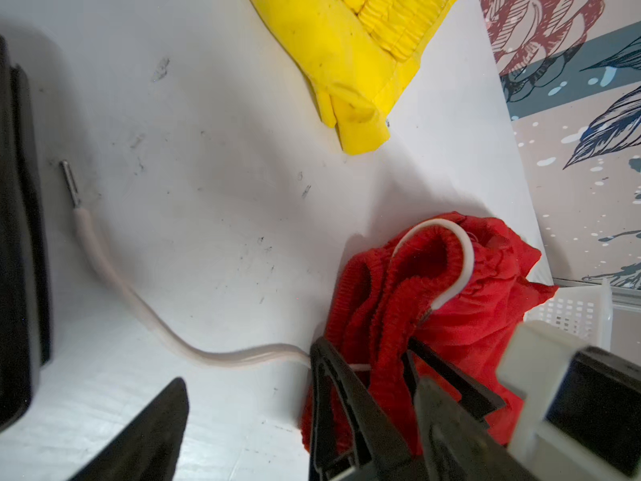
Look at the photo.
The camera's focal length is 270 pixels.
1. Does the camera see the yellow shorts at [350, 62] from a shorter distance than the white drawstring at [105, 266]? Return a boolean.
False
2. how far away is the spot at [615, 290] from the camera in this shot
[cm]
75.6 cm or so.
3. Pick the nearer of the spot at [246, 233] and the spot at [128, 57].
It looks like the spot at [128, 57] is nearer.
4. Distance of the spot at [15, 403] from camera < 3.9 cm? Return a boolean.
False
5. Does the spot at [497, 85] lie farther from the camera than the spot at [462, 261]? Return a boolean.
True
